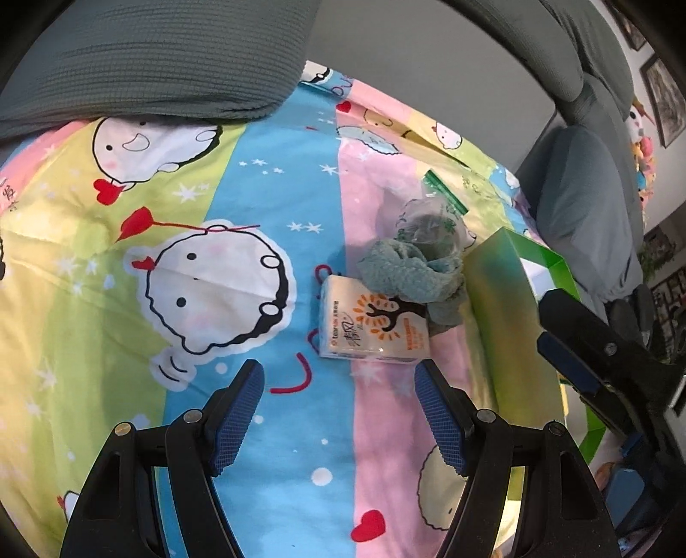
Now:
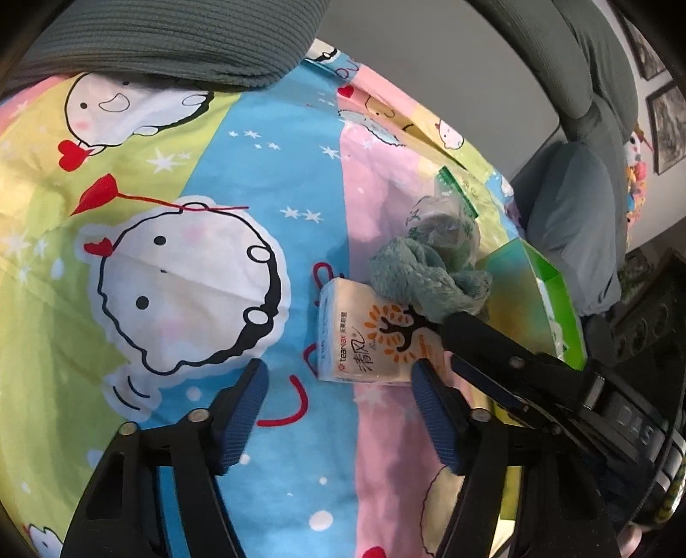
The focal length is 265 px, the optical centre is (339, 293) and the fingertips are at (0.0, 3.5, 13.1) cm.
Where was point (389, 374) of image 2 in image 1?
[376, 349]
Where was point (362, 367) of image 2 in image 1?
[351, 342]
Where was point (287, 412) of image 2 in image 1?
[294, 382]
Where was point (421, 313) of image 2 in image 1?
[407, 300]
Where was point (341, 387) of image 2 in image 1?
[339, 363]
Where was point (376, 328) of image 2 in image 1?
[363, 312]
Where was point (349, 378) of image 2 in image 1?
[343, 353]
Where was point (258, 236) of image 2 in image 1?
[269, 247]
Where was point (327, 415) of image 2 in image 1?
[327, 386]
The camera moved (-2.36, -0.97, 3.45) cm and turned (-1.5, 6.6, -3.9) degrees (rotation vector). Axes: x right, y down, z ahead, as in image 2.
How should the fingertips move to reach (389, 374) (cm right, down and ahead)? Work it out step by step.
Same point in image 1: (376, 349)
Lens distortion: small
With the camera's turn undone = (376, 349) rotated by (1.5, -6.6, 3.9) degrees = (342, 343)
Shift in x = 342 - 389 = -47 px
Pixels from centre = 342 - 339 = 3 px
Depth = (focal length × move right - pixels from centre × move ahead) / shift = (265 × (-2.36) - 3 × 3.45) / (-47) = (-625.4 - 10.35) / (-47) = -635.75 / (-47) = 13.5 cm
Right of the camera ≈ 2.7 cm
Down from the camera ≈ 4.3 cm
From the fingertips = (right, down, depth) - fingertips = (2.7, 4.3, 13.5) - (0.0, 3.5, 13.1) = (2.7, 0.8, 0.4) cm
Between the fingers? maybe
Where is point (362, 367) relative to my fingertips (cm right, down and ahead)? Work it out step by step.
Same point in image 1: (351, 342)
Lens distortion: small
With the camera's turn undone = (351, 342) rotated by (1.5, -6.6, 3.9) degrees = (317, 335)
Shift in x = 317 - 362 = -45 px
Pixels from centre = 317 - 339 = -22 px
Depth = (focal length × move right - pixels from centre × move ahead) / shift = (265 × (-2.36) - (-22) × 3.45) / (-45) = (-625.4 - (-75.9)) / (-45) = -549.5 / (-45) = 12.2 cm
Right of the camera = (x - centre x) × depth / focal length = (362 - 339) × 12.2 / 265 = 1.1 cm
Down from the camera = (y - centre y) × depth / focal length = (367 - 293) × 12.2 / 265 = 3.4 cm
From the fingertips = (right, down, depth) - fingertips = (1.1, 3.4, 12.2) - (0.0, 3.5, 13.1) = (1.1, -0.1, -0.9) cm
Between the fingers? yes
